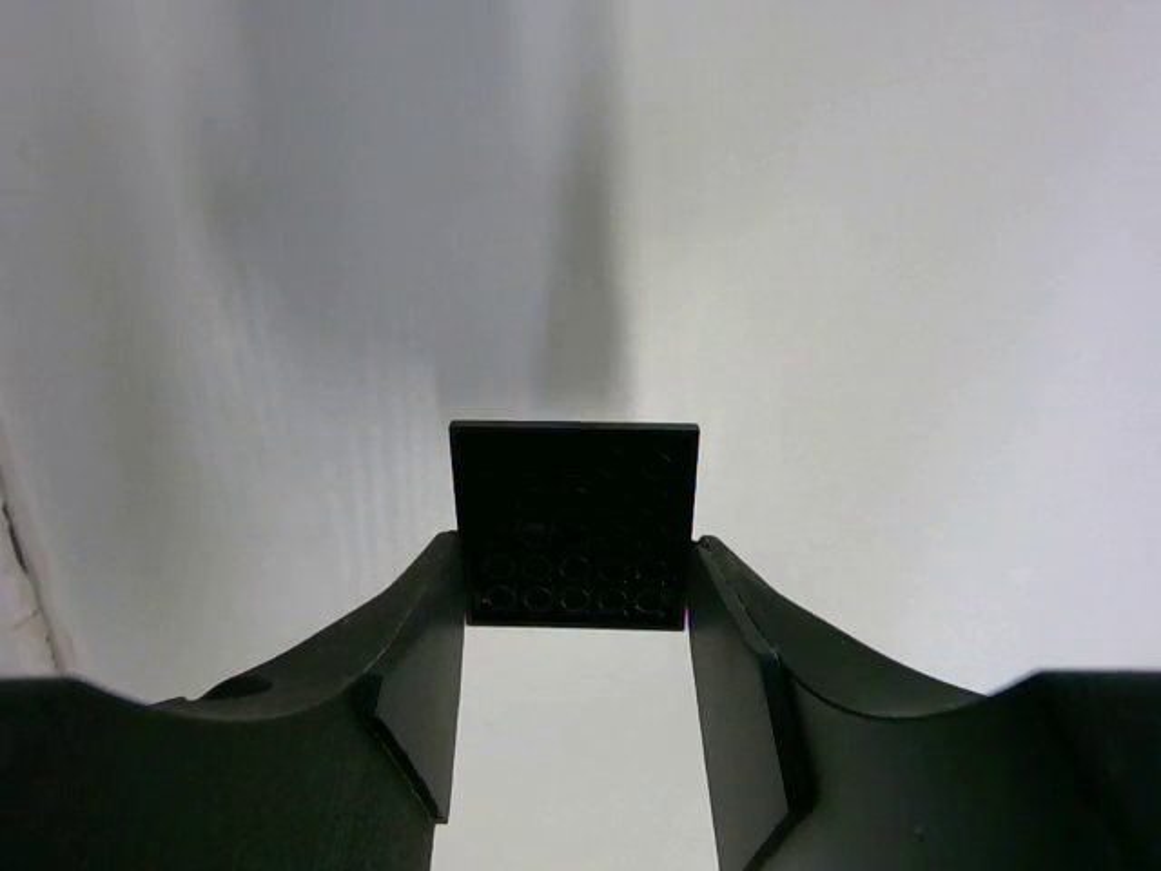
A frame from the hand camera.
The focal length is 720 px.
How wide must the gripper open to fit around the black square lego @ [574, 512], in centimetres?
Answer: 4.6 centimetres
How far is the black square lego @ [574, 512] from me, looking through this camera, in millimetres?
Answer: 140 millimetres
